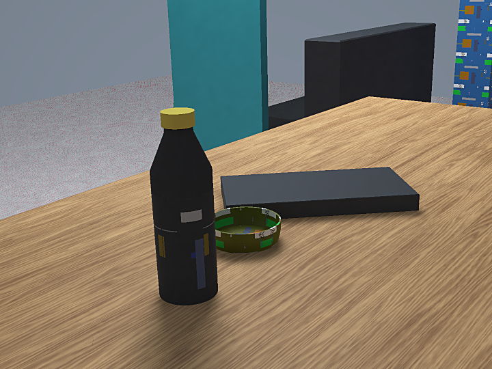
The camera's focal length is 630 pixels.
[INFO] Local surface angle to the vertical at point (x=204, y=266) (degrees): 0
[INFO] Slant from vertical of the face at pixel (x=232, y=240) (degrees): 3
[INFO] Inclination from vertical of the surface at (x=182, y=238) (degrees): 0
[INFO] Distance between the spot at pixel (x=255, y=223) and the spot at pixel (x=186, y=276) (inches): 8
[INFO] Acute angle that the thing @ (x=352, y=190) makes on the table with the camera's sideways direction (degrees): 5
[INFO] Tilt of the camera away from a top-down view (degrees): 72
